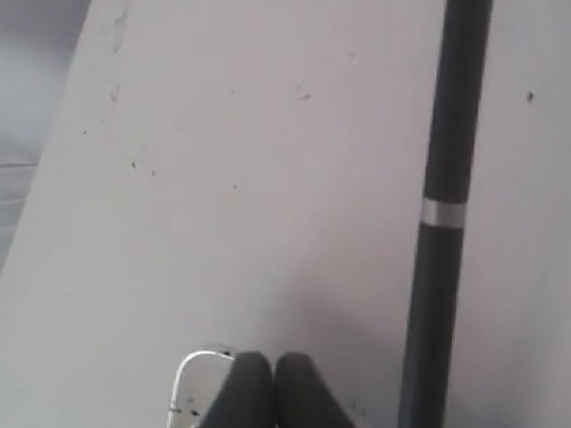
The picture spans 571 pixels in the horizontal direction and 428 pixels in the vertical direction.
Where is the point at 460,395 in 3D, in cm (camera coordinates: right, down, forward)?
(4.9, 5.1, 19.4)

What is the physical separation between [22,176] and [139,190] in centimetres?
26.0

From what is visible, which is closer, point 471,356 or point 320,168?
point 471,356

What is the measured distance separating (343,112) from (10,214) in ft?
1.395

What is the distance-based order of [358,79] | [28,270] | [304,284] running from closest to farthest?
[358,79], [304,284], [28,270]

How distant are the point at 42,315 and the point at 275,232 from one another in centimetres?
22.8

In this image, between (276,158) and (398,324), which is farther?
(276,158)

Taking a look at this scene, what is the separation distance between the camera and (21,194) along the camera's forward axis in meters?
0.542

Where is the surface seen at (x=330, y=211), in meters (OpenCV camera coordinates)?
(0.015, -0.001, 0.221)

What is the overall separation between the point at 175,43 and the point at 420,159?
0.125 m

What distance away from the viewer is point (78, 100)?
33.8 centimetres

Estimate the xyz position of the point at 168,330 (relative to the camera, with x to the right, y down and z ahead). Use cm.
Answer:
(-5.3, 5.2, 30.4)

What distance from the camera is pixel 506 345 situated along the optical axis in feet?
0.594

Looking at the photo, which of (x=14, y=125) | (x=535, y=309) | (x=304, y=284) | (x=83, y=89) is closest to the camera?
(x=535, y=309)

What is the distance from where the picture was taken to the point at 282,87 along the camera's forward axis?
0.230 metres

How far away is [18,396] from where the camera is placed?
0.458m

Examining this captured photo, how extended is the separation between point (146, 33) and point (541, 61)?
0.569 feet

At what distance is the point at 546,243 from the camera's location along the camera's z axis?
0.169 metres

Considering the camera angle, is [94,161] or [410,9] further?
[94,161]

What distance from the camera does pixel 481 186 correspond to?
18.0cm

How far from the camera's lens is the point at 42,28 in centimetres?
42.4

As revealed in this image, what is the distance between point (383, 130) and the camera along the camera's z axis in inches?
7.91

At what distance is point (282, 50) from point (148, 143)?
92 millimetres
